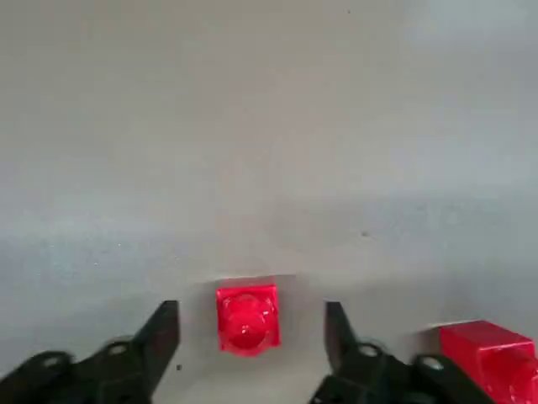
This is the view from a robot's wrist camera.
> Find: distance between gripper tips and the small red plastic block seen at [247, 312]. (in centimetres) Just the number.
0.5
